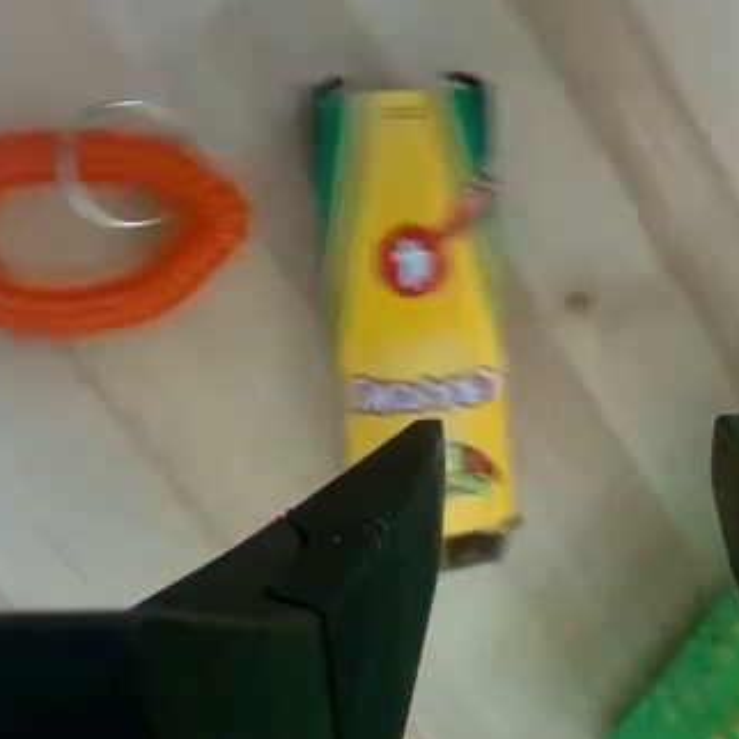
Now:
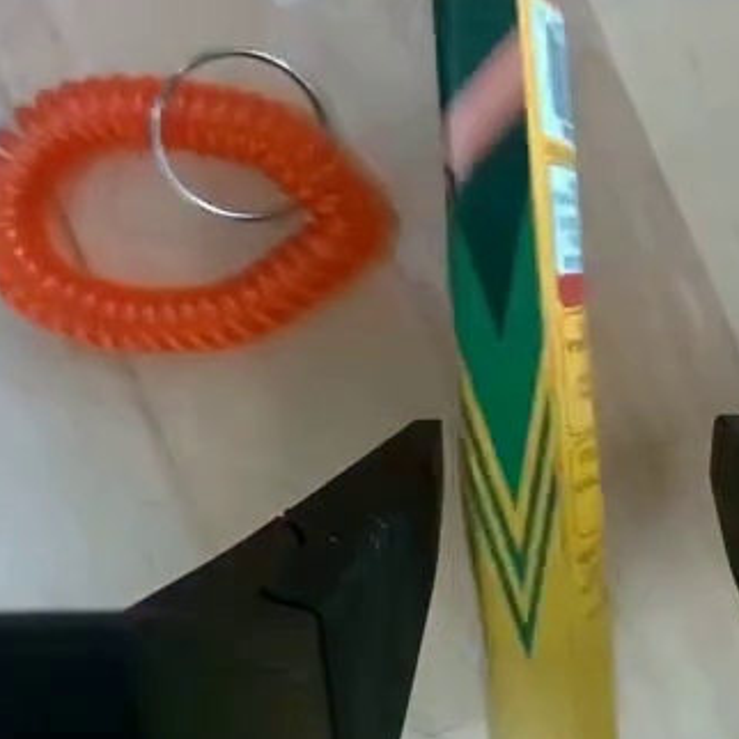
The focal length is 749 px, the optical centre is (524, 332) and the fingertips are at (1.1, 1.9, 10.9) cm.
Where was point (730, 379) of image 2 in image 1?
[506, 276]
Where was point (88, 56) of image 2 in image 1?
out of view
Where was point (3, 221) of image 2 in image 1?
out of view
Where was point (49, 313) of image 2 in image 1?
out of view
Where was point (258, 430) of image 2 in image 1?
[179, 378]
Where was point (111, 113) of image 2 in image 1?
[22, 162]
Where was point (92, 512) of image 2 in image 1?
[55, 460]
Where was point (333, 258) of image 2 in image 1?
[219, 246]
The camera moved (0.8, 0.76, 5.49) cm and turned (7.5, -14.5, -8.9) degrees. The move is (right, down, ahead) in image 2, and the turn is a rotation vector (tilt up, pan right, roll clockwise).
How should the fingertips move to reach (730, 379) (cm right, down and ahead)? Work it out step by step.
Match in image 1: (506, 276)
Lens distortion: small, but the parallax is too slight for a reliable depth
Depth by eye ~ 11.8 cm
Right of the camera = (x - centre x) * depth / focal length = (730 - 524) * 11.8 / 749 = 3.2 cm
Down from the camera = (y - centre y) * depth / focal length = (379 - 332) * 11.8 / 749 = 0.7 cm
From the fingertips = (right, down, depth) - fingertips = (3.2, 0.7, 11.8) - (1.1, 1.9, 10.9) = (2.1, -1.2, 0.9) cm
Between the fingers? maybe
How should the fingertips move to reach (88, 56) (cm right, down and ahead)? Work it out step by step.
Match in image 1: out of view, so can't triangulate
Depth by eye ~ 11.7 cm
Right of the camera = (x - centre x) * depth / focal length = (88 - 524) * 11.7 / 749 = -6.8 cm
Down from the camera = (y - centre y) * depth / focal length = (56 - 332) * 11.7 / 749 = -4.3 cm
From the fingertips = (right, down, depth) - fingertips = (-6.8, -4.3, 11.7) - (1.1, 1.9, 10.9) = (-7.9, -6.2, 0.8) cm
Between the fingers? no
